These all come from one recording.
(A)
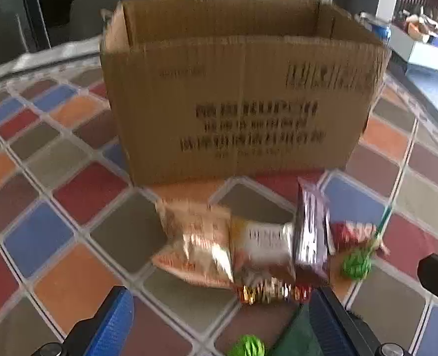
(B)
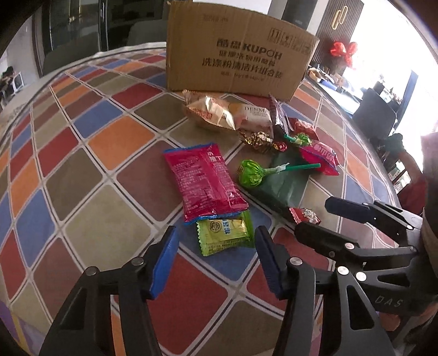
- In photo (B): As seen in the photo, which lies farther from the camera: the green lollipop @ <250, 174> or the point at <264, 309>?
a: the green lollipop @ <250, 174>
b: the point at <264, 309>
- a
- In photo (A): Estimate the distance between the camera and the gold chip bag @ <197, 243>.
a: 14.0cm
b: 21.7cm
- b
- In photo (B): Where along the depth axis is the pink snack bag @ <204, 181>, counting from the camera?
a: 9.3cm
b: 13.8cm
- b
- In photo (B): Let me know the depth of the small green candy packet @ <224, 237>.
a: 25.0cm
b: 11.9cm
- b
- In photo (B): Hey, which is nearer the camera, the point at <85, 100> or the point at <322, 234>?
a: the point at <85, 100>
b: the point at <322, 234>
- b
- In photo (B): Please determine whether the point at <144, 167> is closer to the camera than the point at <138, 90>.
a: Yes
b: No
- a
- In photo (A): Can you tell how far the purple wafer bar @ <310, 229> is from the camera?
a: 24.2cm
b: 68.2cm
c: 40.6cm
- a
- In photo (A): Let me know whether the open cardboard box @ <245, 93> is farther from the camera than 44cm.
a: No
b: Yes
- a
